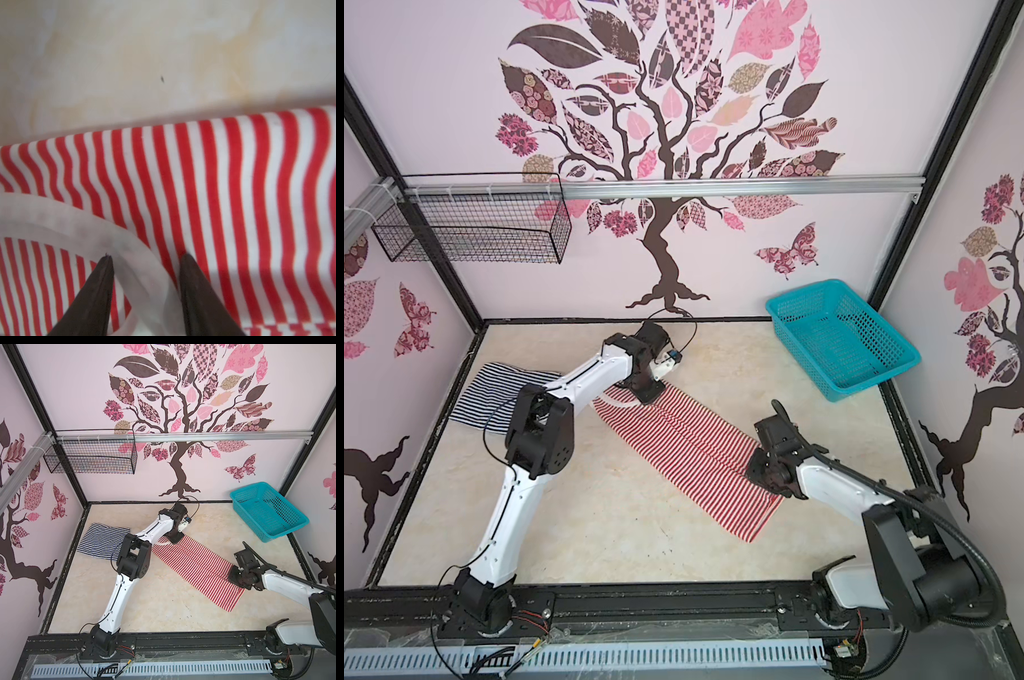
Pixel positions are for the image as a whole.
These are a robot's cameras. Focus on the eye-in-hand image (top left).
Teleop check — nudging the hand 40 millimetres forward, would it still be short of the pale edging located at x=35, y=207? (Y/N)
N

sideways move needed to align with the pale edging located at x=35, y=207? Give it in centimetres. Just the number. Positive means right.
-5.6

